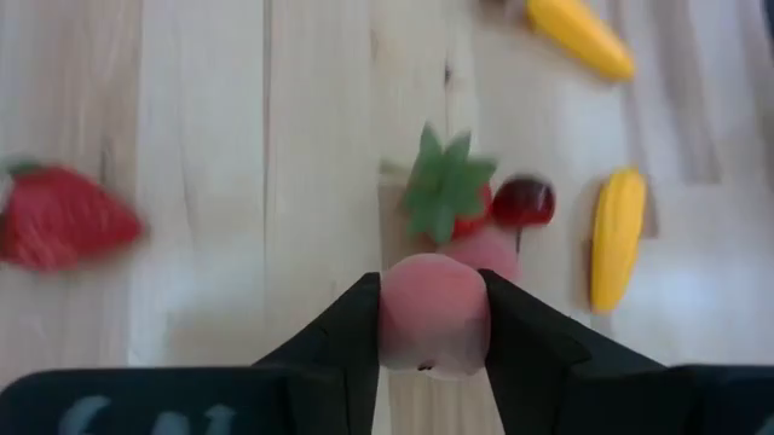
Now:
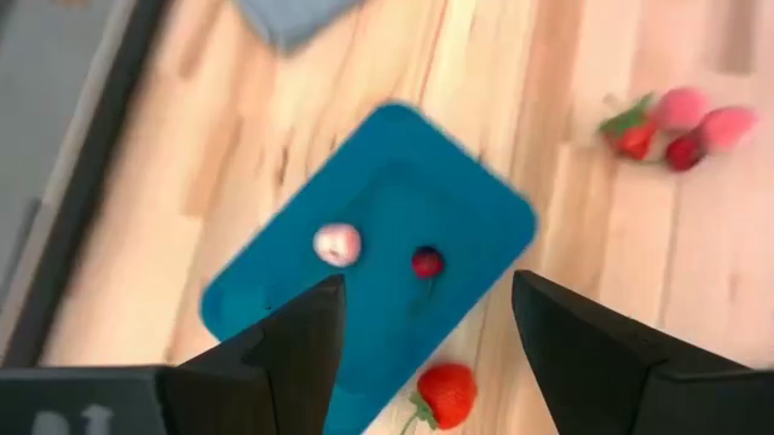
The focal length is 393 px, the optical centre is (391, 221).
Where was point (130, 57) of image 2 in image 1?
out of view
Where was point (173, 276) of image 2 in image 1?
out of view
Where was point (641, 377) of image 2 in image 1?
on the gripper
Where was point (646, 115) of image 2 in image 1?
out of view
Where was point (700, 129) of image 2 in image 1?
out of view
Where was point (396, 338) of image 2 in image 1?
out of view
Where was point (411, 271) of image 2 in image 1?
out of view
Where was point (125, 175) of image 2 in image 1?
out of view
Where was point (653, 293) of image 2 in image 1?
[247, 73]
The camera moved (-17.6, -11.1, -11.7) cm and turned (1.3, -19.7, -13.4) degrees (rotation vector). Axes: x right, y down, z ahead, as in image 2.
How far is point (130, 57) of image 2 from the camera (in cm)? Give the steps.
Same point in image 1: out of view, so can't triangulate
Estimated depth ≈ 33.4 cm
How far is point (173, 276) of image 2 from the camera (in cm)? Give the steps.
Same point in image 1: out of view, so can't triangulate
Estimated depth ≈ 31.0 cm
